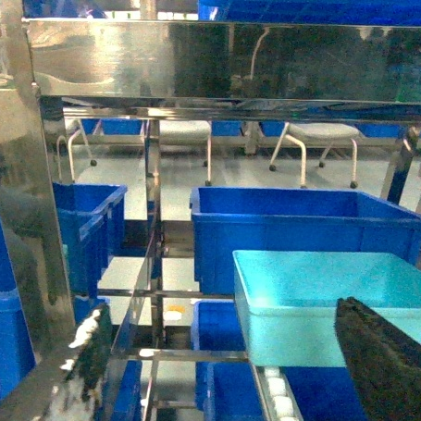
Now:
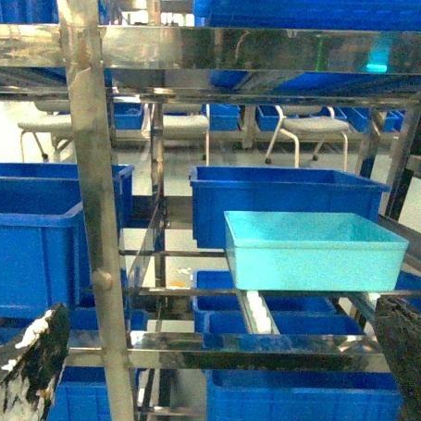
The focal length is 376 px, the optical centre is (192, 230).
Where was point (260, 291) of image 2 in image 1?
[280, 367]
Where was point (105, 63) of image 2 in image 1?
[40, 90]
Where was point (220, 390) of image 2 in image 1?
out of view
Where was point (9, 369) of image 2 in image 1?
on the gripper
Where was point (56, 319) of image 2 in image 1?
on the gripper
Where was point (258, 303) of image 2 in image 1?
[280, 389]
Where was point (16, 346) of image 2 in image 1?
on the gripper
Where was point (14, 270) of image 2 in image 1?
out of view
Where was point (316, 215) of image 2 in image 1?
[345, 256]
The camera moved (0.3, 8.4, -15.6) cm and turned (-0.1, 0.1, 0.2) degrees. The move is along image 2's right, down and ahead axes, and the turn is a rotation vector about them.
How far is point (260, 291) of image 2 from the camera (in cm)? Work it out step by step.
Same point in image 1: (280, 367)
Lens distortion: small
Without the rotation = (280, 367) rotated by (0.1, -0.1, -0.2) degrees = (280, 366)
Disparity in y = 366 - 291 = 75 px
Pixels from centre = 366 - 230 = 136 px
Depth = (focal length · move down - pixels from centre · move ahead) / disparity = (376 · 8.4 - 136 · (-15.6)) / 75 = (3158.4 - (-2121.6)) / 75 = 5280 / 75 = 70.4 cm
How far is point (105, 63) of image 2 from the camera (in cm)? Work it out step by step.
Same point in image 1: (40, 90)
Lens distortion: small
Without the rotation = (40, 90) rotated by (0.1, -0.1, -0.2) degrees = (39, 90)
Disparity in x = 39 - 105 = -66 px
Pixels from centre = 39 - 192 = -153 px
Depth = (focal length · move right - pixels from centre · move ahead) / disparity = (376 · 0.3 - (-153) · (-15.6)) / (-66) = (112.8 - 2386.8) / (-66) = -2274 / (-66) = 34.5 cm
